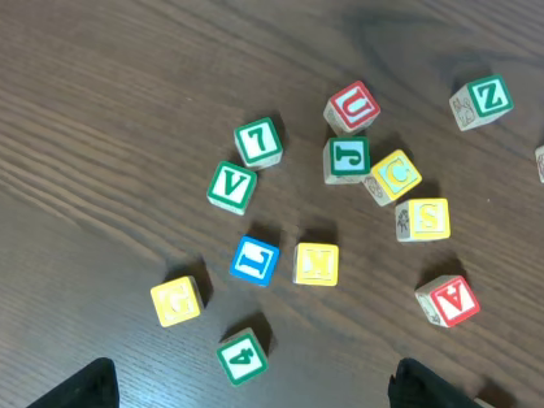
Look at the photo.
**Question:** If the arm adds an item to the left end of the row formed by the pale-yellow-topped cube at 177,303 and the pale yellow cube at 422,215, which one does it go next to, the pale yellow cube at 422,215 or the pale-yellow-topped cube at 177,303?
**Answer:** the pale-yellow-topped cube

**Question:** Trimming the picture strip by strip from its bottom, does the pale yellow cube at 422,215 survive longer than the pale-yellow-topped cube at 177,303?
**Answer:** yes

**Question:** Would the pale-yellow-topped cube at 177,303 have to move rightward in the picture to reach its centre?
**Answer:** yes

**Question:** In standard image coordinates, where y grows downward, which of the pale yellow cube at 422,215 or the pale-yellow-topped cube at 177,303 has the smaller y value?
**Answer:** the pale yellow cube

